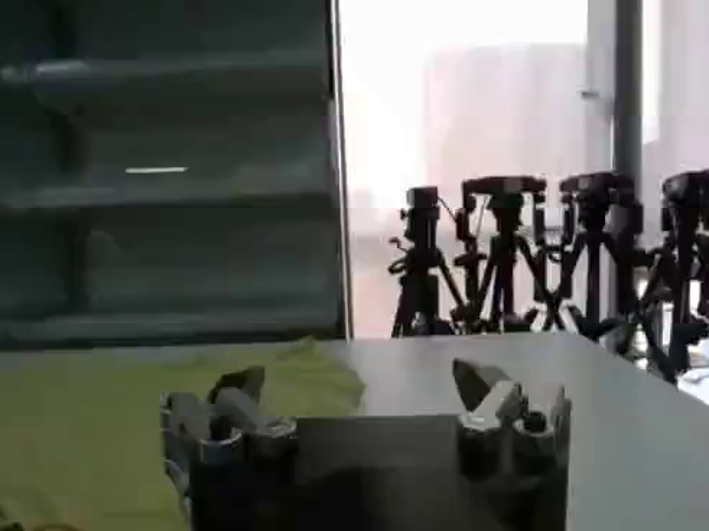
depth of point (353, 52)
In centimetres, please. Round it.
173 centimetres, roughly.
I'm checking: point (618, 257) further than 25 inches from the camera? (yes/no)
Yes.
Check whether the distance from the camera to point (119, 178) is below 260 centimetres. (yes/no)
Yes.
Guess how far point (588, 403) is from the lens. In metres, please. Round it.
It's about 0.48 metres away.
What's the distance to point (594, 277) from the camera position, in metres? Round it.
The depth is 1.45 metres.
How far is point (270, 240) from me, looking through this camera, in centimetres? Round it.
Around 162 centimetres.
